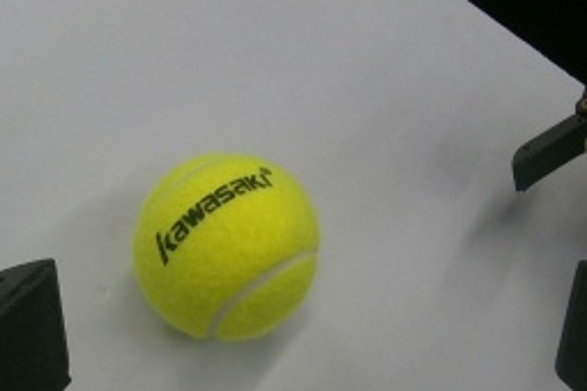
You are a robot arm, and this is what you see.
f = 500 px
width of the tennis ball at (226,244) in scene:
5.9cm
